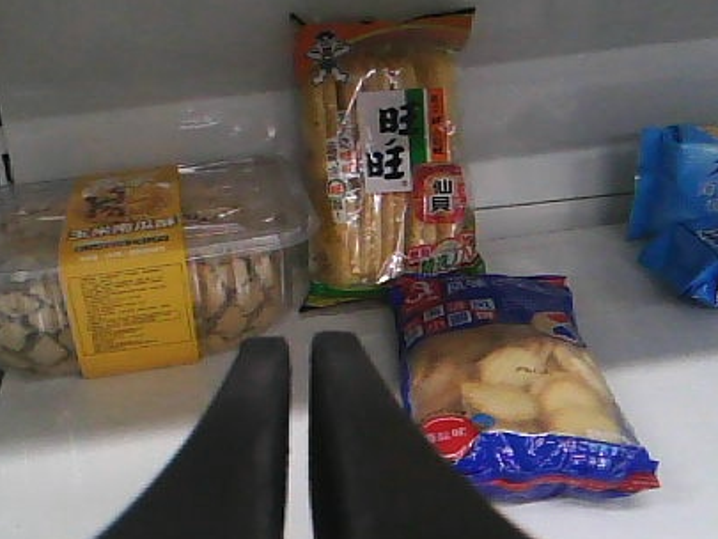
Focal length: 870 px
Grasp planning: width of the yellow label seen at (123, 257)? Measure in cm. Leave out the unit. 7.2
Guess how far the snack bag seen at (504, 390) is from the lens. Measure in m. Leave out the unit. 0.445
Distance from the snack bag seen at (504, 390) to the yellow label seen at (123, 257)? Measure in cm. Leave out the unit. 22.3
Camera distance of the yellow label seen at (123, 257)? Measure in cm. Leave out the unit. 50.5
